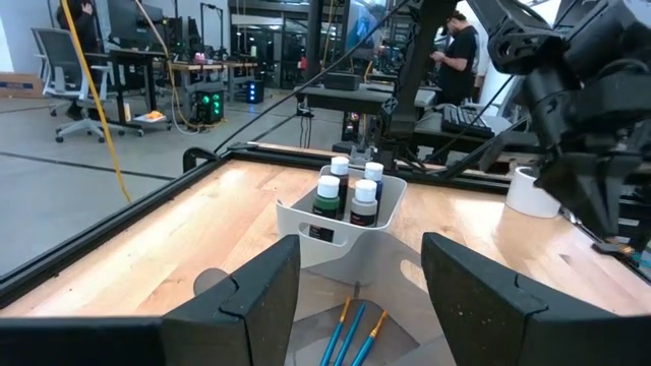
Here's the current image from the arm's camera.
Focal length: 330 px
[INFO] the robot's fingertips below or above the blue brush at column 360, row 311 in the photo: above
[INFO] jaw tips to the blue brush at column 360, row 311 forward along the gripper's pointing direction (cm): 18.4
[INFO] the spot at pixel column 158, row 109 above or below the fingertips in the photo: above
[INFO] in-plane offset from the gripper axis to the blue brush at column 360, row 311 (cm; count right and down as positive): [2.3, 18.6]
